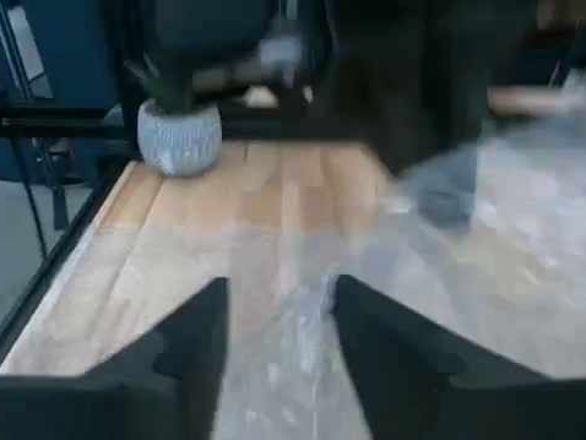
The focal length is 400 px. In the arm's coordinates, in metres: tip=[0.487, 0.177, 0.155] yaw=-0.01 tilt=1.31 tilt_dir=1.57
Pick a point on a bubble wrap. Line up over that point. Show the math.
Bubble wrap: pixel (278, 331)
Going straight down, the gripper lands: below the picture
Error right in the picture ≈ 0.010 m
Error up in the picture ≈ 0.113 m
Picture right, in the arm's axes = (cos(yaw), sin(yaw)) = (cos(-0.01), sin(-0.01)) = (1.000, -0.010)
Picture up, in the arm's axes = (-sin(yaw), cos(yaw)) = (0.010, 1.000)
Move = error right × picture right + error up × picture up = 0.010 × (1.000, -0.010) + 0.113 × (0.010, 1.000) = (0.011, 0.113) m
New position = tip + move = (0.487, 0.177) + (0.011, 0.113) = (0.498, 0.290) m
Length of the move = √(0.011² + 0.113²) = 0.114 m
Lined up before moving (within 0.02 m)? 0.114 ≥ 0.02, so no
